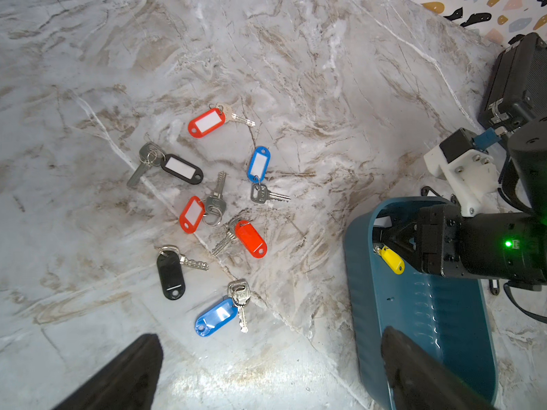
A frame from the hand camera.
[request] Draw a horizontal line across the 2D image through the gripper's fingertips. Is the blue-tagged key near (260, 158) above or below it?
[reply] The blue-tagged key near (260, 158) appears above the gripper's fingertips in the 2D image.
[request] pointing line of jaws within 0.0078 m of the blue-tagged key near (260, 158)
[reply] no
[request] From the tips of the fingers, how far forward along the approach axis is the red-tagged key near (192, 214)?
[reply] Around 15.3 cm forward.
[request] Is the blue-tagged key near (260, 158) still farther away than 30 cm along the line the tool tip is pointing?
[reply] no
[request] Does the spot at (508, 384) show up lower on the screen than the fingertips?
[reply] Yes.
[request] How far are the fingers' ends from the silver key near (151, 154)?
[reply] I estimate 23.8 cm.
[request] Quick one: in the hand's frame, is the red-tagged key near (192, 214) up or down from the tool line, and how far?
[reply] It's 2.2 cm down.
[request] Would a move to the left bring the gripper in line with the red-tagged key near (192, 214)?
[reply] yes
